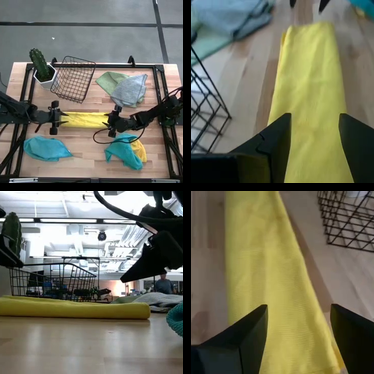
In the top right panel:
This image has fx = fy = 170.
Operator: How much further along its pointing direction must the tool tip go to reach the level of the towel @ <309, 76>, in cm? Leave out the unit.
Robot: 11.4
